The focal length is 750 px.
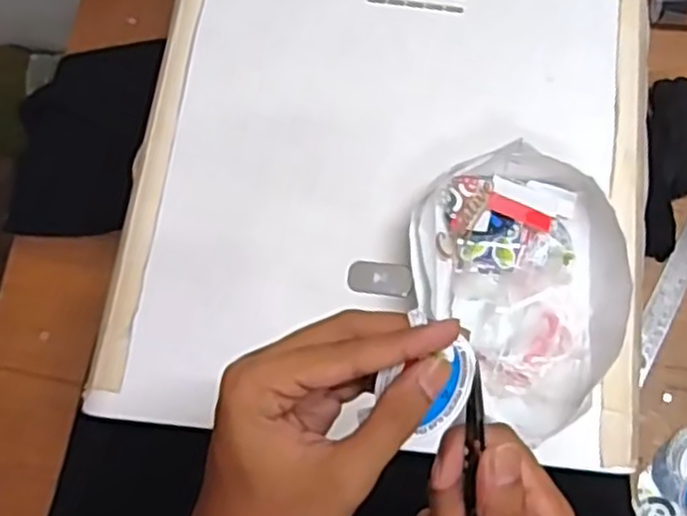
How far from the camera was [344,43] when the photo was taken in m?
0.62

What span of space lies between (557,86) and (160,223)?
33.4 cm

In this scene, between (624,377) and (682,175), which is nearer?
(624,377)

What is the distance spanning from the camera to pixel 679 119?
0.74 metres

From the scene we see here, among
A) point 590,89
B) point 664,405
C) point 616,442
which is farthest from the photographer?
point 664,405

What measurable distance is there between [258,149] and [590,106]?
0.27m

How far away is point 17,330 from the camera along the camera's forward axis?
73.4 centimetres

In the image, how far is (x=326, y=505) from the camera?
319 mm

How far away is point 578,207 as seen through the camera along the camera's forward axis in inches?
22.49

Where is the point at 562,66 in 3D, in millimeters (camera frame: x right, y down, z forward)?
(182, -159, 601)

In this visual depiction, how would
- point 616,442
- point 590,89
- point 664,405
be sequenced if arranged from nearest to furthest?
1. point 616,442
2. point 590,89
3. point 664,405

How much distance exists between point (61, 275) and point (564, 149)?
47.7cm

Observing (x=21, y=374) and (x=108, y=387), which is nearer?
(x=108, y=387)

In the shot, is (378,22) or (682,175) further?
(682,175)

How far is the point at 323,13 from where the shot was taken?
623mm

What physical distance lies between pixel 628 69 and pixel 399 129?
7.95 inches

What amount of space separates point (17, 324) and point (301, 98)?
0.35 m

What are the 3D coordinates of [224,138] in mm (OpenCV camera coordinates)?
(-93, -95, 601)

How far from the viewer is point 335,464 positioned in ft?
1.04

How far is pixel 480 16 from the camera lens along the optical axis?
61.5 centimetres

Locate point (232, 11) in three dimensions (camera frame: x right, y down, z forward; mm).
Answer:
(-91, -205, 623)

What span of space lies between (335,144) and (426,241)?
0.395ft

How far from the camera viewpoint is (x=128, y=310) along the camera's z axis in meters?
0.57
